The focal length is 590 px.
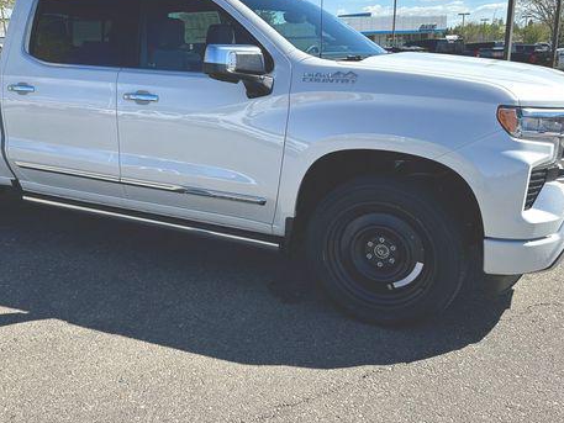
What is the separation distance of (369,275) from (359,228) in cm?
29

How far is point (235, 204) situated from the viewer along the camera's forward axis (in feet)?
12.4

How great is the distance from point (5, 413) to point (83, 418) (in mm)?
373

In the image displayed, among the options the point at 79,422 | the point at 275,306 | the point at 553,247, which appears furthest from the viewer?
the point at 275,306

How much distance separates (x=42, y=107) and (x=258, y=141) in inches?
71.5

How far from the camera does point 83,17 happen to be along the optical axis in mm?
4316

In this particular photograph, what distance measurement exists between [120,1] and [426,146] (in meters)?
2.44

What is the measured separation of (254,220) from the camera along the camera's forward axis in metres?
3.80

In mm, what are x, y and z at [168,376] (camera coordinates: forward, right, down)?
(3000, -578, 840)

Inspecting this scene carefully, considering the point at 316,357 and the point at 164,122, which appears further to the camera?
the point at 164,122

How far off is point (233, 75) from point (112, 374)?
1.81 m

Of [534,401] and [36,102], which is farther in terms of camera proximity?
[36,102]

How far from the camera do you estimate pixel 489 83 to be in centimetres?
310

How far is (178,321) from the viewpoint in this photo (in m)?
3.59

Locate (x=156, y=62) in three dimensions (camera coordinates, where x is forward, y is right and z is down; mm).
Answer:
(3987, -859, -1019)

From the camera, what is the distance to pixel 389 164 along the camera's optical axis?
11.6 feet

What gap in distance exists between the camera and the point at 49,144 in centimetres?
435

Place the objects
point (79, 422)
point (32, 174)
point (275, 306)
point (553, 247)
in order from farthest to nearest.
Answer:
point (32, 174)
point (275, 306)
point (553, 247)
point (79, 422)

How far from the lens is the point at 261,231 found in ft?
12.5

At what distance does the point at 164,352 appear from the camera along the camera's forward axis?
3234 mm

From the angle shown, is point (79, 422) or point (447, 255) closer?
point (79, 422)

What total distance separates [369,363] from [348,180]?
42.8 inches

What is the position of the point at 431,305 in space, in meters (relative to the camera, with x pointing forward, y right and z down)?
(3.44, 0.84, 0.53)
